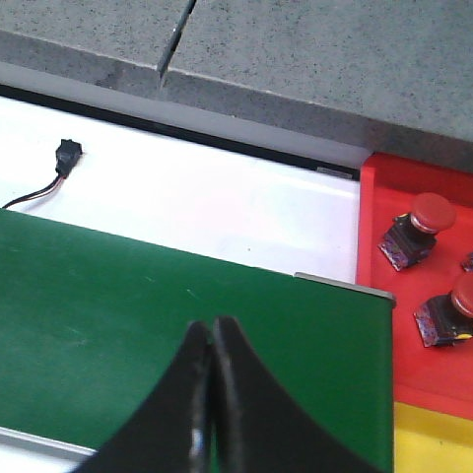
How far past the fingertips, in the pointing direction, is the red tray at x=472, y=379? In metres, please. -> around 0.233 metres
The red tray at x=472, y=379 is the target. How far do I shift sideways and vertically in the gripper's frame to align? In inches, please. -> right 8.6 inches, down 7.5 inches
